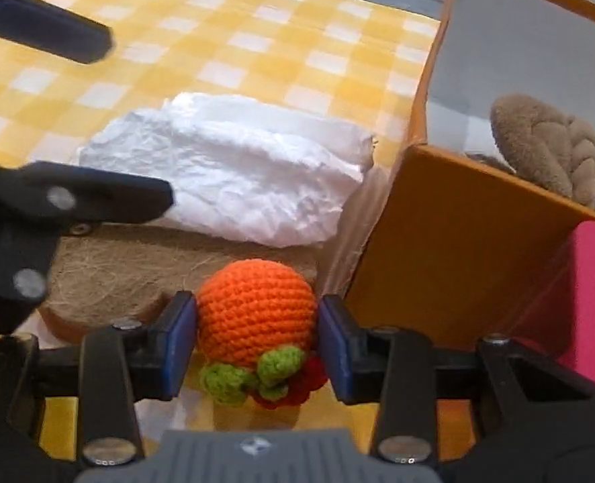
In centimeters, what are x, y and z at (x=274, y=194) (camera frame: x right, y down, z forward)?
(-0.9, -1.8, 19.0)

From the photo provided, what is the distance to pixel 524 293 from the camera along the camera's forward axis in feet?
0.523

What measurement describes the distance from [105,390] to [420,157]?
103 millimetres

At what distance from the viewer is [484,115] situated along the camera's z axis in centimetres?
33.5

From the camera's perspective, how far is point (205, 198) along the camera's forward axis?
189 millimetres

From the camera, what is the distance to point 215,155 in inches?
7.57

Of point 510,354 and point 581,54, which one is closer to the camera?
point 510,354

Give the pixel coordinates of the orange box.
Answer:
(442, 245)

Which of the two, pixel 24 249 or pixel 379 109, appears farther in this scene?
pixel 379 109

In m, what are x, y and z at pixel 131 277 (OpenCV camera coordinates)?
(-0.063, 0.014, 0.185)

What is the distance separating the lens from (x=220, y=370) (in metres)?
0.131

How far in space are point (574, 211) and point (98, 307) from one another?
0.535 feet

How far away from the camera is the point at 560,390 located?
72mm

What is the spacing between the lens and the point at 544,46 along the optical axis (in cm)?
28.0

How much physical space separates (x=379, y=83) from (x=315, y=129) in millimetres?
170

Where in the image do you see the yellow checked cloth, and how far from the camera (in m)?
[200, 30], 0.360 m

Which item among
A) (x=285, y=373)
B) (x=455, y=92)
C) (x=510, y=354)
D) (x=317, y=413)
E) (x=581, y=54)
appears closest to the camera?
(x=510, y=354)

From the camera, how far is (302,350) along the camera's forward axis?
0.428 ft

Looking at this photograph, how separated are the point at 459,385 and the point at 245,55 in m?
0.310

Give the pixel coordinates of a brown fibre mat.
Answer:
[133, 265]
